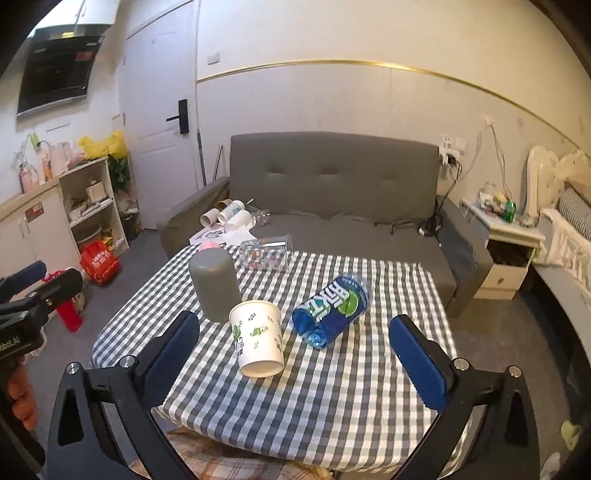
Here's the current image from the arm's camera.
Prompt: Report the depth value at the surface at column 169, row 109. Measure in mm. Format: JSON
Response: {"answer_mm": 1233}

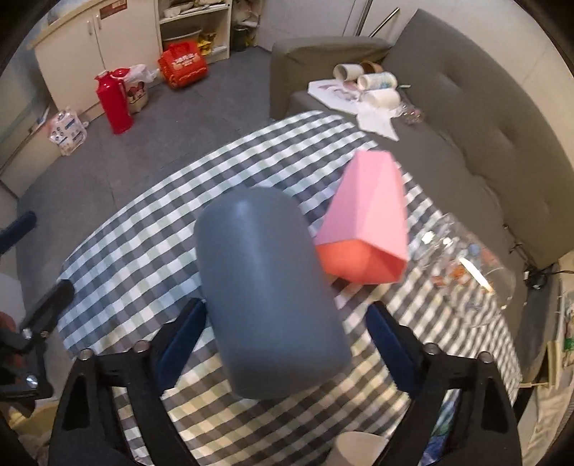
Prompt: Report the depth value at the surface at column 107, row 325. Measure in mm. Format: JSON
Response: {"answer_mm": 120}

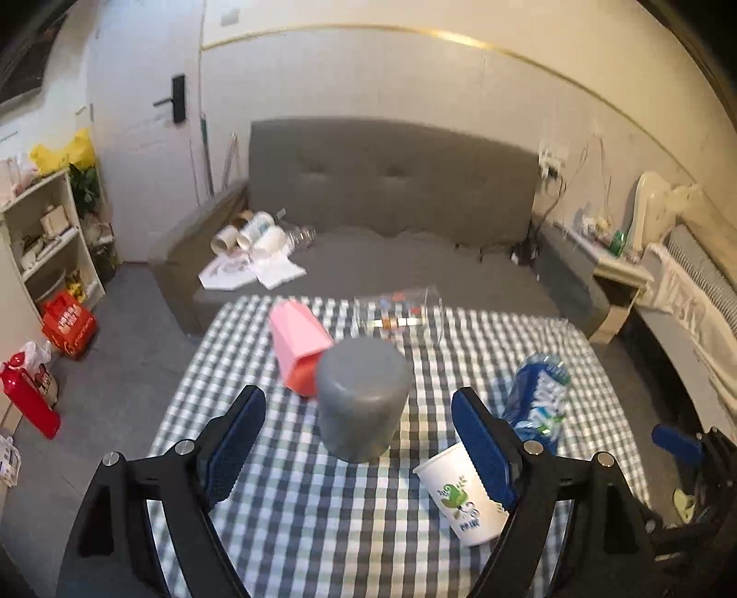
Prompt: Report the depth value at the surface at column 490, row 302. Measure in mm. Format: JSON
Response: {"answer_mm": 775}

